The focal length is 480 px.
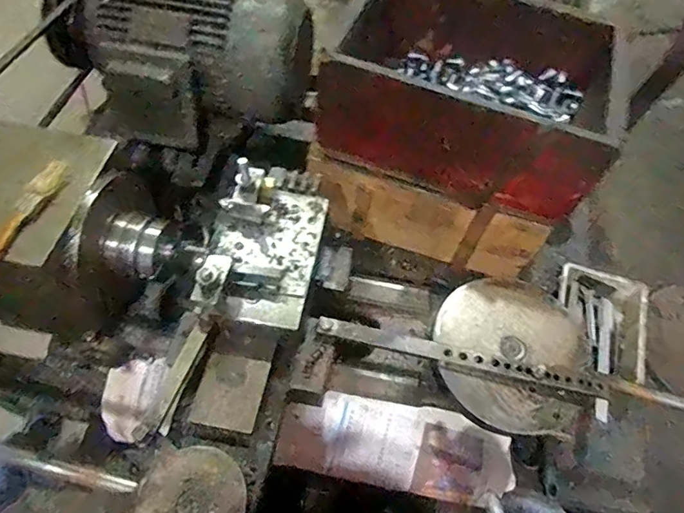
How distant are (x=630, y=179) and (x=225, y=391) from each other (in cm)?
209.7

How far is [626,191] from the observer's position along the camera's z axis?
6.649 feet

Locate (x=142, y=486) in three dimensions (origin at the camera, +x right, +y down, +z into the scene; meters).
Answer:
(-0.186, 0.215, 0.451)

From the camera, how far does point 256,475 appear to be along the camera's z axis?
0.485 meters

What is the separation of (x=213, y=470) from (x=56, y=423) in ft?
1.189

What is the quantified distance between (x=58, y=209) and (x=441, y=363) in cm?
42.7

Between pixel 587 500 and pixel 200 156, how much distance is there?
74.0 cm

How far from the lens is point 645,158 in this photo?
2.092 m

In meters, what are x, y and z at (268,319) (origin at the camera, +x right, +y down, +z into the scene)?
(-0.079, 0.068, 0.518)

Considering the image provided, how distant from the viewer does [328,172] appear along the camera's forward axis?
694 mm

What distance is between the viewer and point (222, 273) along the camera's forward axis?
19.34 inches

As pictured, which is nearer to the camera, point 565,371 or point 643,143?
point 565,371

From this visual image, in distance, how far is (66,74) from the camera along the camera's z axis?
0.758 meters

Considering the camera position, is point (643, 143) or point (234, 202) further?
point (643, 143)

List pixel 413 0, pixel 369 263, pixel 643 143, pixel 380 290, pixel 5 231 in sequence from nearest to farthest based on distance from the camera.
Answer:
pixel 5 231 → pixel 380 290 → pixel 413 0 → pixel 369 263 → pixel 643 143

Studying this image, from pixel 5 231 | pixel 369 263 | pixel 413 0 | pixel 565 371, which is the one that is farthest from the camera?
pixel 369 263

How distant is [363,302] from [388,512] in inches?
11.17

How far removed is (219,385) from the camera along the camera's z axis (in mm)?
512

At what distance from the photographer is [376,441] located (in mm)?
624

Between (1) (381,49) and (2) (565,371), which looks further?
(1) (381,49)

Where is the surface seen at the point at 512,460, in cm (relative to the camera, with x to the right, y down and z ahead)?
(23.0, 27.5, 64.2)

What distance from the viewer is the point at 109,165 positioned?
49.4 centimetres

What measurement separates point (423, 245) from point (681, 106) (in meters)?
1.974
